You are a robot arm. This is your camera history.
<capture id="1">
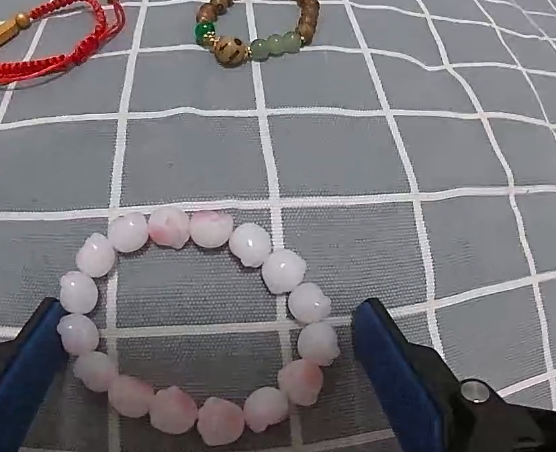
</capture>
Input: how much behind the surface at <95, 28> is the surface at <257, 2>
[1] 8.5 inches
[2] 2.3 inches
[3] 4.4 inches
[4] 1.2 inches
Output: [4] 1.2 inches
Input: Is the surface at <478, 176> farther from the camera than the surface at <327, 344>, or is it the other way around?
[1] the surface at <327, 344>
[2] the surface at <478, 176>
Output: [2] the surface at <478, 176>
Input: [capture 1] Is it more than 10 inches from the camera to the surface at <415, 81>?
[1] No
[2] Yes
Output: [1] No
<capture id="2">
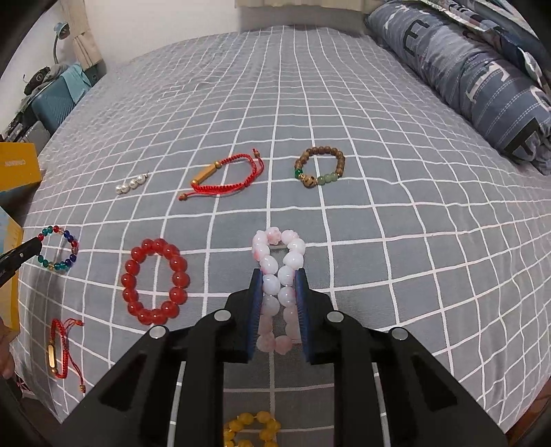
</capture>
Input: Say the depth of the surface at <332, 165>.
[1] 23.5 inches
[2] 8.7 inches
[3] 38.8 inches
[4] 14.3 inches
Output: [2] 8.7 inches
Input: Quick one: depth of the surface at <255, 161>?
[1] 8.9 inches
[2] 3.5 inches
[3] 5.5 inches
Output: [1] 8.9 inches
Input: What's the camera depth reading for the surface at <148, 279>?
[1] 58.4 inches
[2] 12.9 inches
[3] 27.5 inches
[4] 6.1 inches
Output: [4] 6.1 inches
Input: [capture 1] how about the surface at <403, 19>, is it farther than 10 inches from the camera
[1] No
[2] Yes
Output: [1] No
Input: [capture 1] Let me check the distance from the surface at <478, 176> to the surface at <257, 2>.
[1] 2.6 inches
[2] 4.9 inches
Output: [2] 4.9 inches
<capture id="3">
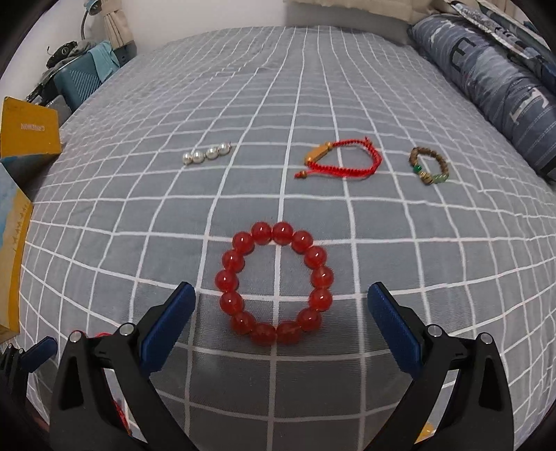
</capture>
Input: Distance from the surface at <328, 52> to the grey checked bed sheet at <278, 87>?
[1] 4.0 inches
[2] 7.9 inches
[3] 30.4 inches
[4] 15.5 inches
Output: [4] 15.5 inches
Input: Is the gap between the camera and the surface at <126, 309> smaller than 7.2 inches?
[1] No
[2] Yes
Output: [2] Yes
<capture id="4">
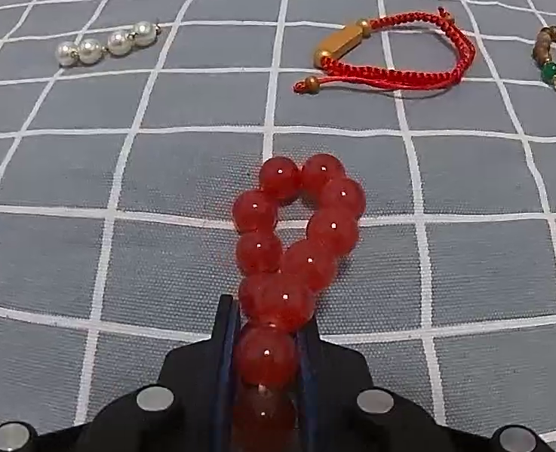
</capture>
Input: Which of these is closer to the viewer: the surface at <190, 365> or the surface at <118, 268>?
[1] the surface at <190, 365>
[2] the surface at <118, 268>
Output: [1] the surface at <190, 365>
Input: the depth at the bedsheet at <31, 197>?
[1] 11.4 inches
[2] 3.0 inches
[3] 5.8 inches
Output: [3] 5.8 inches
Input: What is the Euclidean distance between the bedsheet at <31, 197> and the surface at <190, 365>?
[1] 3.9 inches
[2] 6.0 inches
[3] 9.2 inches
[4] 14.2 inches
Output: [1] 3.9 inches
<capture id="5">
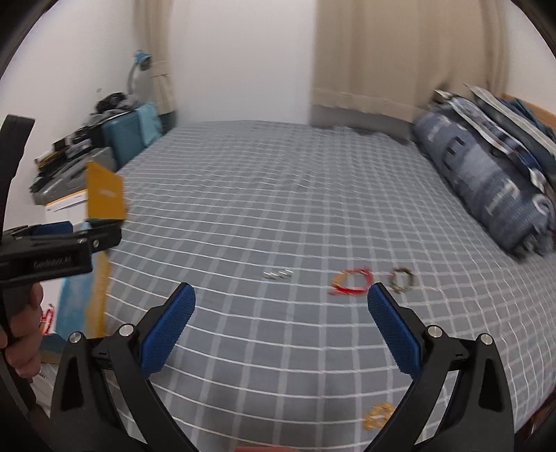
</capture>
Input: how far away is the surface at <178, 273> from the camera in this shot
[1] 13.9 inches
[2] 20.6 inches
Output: [1] 13.9 inches
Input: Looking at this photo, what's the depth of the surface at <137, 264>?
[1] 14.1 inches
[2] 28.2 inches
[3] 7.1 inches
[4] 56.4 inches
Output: [1] 14.1 inches
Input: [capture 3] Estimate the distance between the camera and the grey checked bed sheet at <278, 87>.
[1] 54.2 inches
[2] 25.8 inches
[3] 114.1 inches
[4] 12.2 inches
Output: [4] 12.2 inches
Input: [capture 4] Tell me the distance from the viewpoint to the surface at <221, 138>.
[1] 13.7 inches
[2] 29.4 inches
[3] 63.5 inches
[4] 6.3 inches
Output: [4] 6.3 inches
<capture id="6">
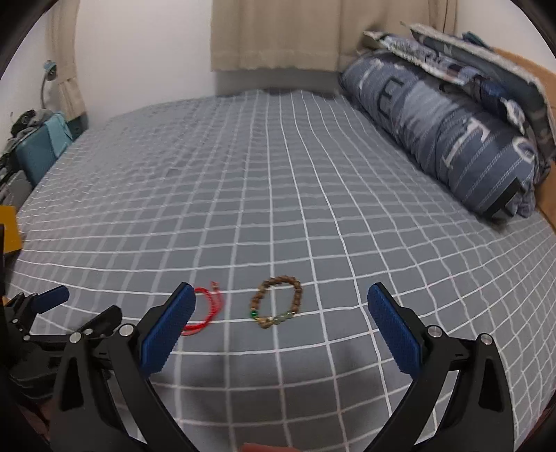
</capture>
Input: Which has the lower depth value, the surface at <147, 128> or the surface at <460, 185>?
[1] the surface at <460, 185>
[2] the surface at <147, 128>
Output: [1] the surface at <460, 185>
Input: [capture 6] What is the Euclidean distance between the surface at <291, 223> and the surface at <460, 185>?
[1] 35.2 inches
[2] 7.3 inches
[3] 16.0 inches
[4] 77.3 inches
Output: [3] 16.0 inches
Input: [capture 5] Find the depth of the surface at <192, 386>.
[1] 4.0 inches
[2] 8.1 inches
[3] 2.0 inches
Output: [2] 8.1 inches
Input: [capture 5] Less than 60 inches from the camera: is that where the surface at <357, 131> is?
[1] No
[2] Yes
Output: [2] Yes
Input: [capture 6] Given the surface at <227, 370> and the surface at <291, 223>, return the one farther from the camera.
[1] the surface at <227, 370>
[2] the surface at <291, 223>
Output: [2] the surface at <291, 223>
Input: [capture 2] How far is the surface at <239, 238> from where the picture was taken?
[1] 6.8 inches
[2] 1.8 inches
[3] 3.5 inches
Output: [1] 6.8 inches
